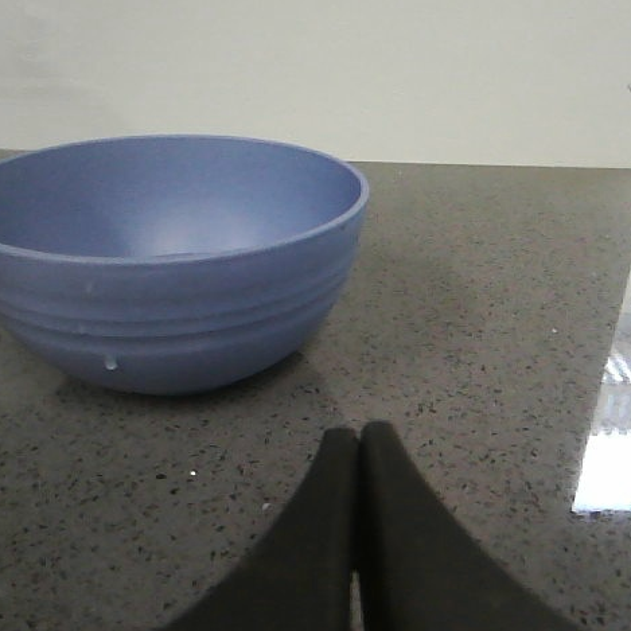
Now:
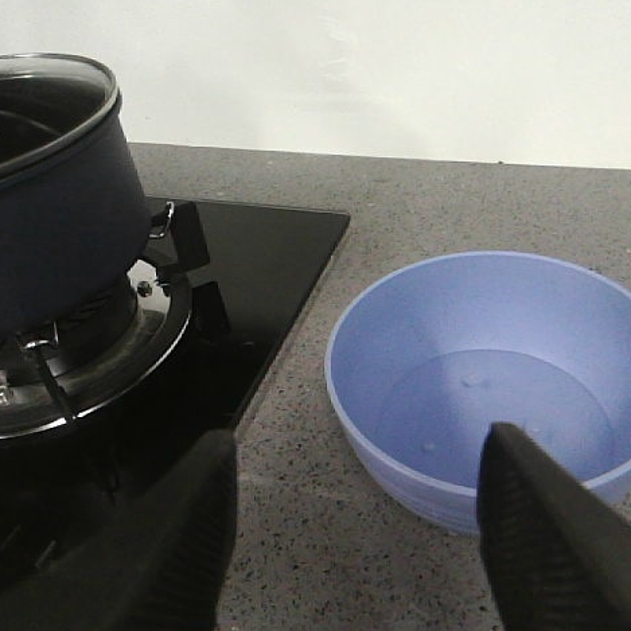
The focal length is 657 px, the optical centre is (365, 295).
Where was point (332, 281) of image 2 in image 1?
hidden
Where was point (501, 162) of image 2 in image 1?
hidden
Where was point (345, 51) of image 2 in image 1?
[43, 30]
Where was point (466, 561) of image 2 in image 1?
[144, 438]
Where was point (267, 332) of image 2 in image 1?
out of view
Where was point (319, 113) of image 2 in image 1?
[16, 102]
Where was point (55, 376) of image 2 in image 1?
out of view
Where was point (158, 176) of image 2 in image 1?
out of view
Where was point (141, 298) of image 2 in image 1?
out of view
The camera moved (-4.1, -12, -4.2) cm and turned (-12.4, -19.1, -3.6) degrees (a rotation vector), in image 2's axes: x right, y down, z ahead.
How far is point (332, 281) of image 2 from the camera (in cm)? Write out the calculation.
Same point in image 1: hidden, so can't triangulate
Depth ≈ 45.1 cm
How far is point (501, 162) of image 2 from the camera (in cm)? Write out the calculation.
Same point in image 1: hidden, so can't triangulate
Depth ≈ 56.1 cm
